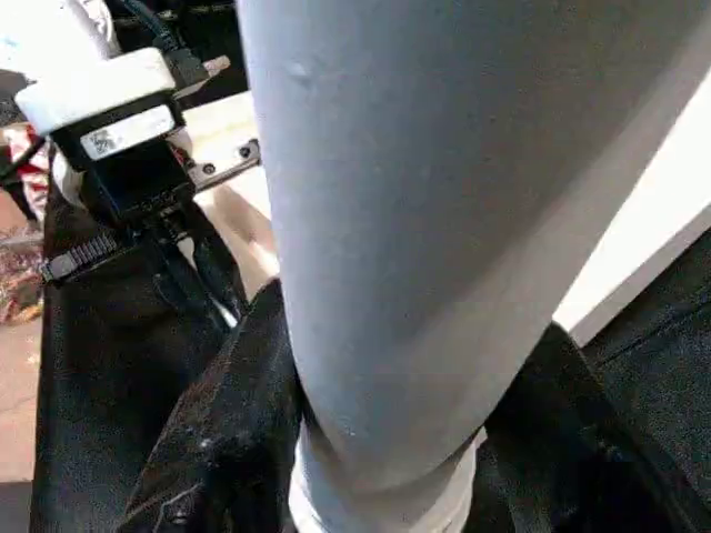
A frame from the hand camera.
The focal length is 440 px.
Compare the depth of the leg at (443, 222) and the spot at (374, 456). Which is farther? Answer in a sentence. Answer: It would be the spot at (374, 456).
